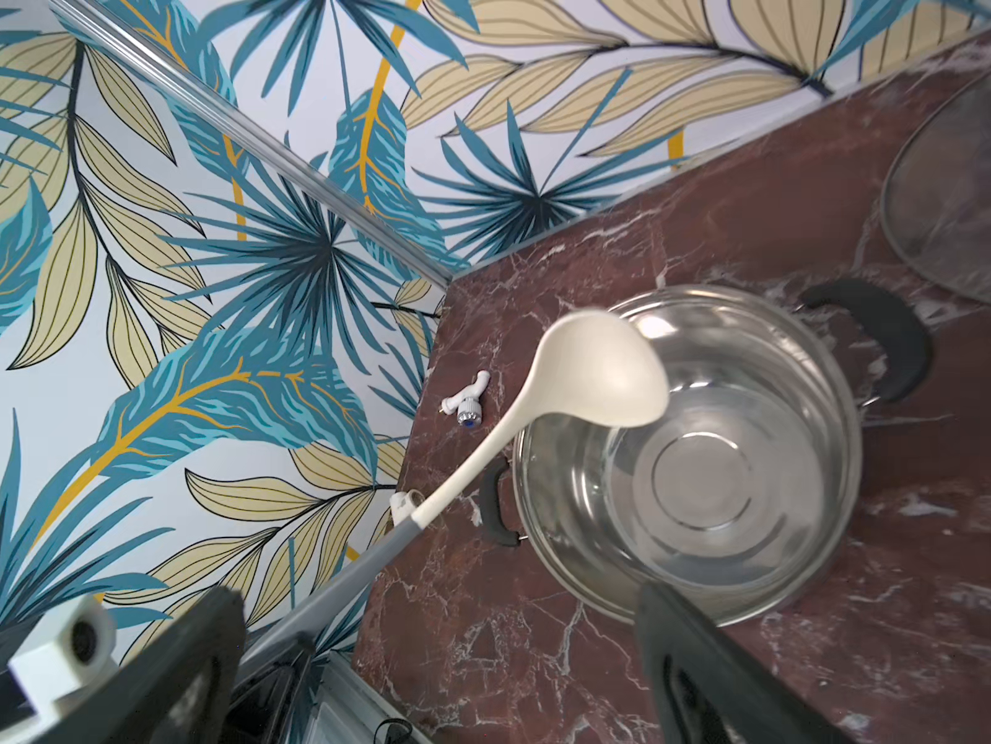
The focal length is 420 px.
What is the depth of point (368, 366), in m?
0.85
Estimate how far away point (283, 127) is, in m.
0.73
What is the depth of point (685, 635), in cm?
7.7
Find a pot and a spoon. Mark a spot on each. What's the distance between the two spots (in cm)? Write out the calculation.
Pot: pixel (707, 502), depth ≈ 39.0 cm
Spoon: pixel (595, 378), depth ≈ 24.1 cm
Offset in the image plane ≈ 19.7 cm
Depth offset = 39.0 - 24.1 = 14.9 cm
Distance = √(offset in the image plane² + depth offset²) = √(19.7² + 14.9²) = 24.7 cm
